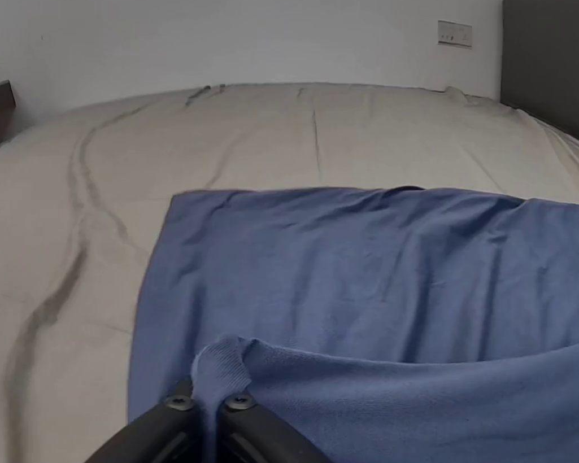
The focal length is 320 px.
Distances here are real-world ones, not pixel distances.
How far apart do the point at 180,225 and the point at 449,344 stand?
0.906 ft

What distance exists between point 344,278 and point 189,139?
18.44 inches

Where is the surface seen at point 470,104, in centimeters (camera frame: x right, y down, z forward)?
(67.2, -44.3, 100.6)

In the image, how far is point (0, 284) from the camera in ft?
0.763

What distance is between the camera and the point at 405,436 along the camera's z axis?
0.449ft

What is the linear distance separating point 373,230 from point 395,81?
113.4cm

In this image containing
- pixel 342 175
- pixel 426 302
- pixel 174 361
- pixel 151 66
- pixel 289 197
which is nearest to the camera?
pixel 174 361

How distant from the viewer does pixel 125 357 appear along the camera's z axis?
0.623 feet

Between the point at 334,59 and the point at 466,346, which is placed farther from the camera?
the point at 334,59

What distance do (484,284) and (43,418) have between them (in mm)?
350

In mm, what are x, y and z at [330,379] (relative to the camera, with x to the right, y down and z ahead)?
(23, 71, 148)

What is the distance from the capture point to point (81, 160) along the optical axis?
0.537 metres

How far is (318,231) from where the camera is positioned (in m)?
0.319

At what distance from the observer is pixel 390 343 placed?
0.206 m

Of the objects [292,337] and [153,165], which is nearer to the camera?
[292,337]

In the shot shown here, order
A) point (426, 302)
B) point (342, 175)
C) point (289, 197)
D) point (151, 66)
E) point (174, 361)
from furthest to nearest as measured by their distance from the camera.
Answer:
1. point (151, 66)
2. point (342, 175)
3. point (289, 197)
4. point (426, 302)
5. point (174, 361)

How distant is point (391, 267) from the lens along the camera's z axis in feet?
0.891

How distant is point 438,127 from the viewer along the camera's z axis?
0.690 metres

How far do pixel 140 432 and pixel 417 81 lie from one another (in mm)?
1448

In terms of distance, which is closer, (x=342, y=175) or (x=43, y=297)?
(x=43, y=297)

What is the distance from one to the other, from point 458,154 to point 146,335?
0.573 m

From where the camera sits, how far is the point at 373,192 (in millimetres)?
381

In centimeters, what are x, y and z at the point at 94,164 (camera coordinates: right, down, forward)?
(-35.3, -12.8, 50.6)
